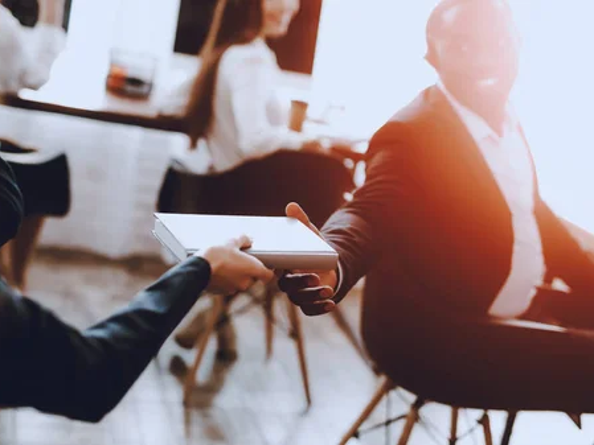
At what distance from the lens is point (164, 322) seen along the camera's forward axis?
3.33ft

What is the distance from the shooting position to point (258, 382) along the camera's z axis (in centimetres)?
274

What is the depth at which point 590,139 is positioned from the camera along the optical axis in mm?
3589

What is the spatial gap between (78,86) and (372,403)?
170 centimetres

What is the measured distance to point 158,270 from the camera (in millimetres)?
3581

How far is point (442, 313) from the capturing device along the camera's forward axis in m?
1.66

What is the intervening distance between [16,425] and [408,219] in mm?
1242

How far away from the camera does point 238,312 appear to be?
274 cm

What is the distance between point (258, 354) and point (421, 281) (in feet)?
4.41

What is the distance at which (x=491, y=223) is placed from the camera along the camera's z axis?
180 centimetres

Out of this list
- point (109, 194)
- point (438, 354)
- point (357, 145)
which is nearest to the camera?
point (438, 354)

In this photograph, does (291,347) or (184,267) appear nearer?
(184,267)

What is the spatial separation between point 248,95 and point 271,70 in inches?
5.3

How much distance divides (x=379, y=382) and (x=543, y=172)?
1.25m

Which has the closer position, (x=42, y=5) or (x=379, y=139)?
(x=379, y=139)

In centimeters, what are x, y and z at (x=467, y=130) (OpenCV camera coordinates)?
(36, -20, 180)

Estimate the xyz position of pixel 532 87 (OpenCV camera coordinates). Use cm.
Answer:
(99, -57, 356)

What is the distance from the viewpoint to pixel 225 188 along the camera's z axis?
2522 mm

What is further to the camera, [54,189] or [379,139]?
[54,189]

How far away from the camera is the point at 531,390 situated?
1.71 meters

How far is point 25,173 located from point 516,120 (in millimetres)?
1398

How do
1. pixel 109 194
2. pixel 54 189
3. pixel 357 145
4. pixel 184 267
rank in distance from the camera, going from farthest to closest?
pixel 109 194
pixel 357 145
pixel 54 189
pixel 184 267

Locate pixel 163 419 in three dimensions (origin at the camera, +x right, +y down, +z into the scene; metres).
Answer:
(-0.38, 0.56, 2.39)
